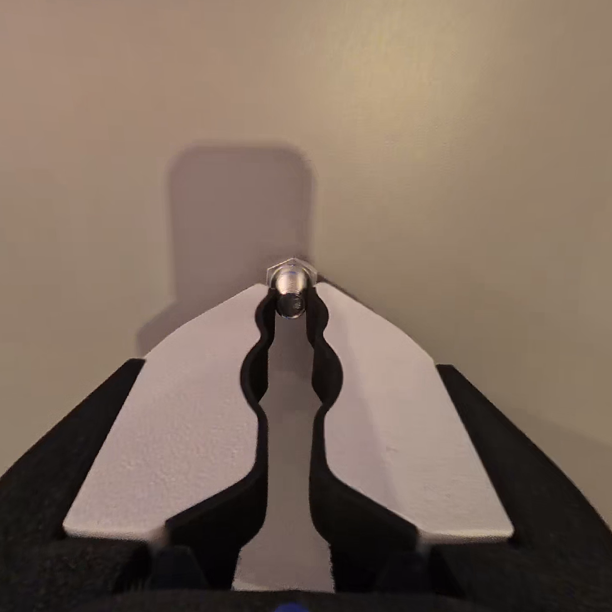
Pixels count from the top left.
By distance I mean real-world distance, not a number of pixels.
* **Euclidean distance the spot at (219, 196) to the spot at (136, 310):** 5 centimeters
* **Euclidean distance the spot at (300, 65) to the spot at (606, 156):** 10 centimeters
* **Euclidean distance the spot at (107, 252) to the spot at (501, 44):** 14 centimeters
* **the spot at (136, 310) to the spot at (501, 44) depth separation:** 3 centimeters
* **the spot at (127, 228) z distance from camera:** 16 centimeters
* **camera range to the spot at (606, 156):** 15 centimeters
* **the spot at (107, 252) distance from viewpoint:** 16 centimeters
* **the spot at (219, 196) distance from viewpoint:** 15 centimeters
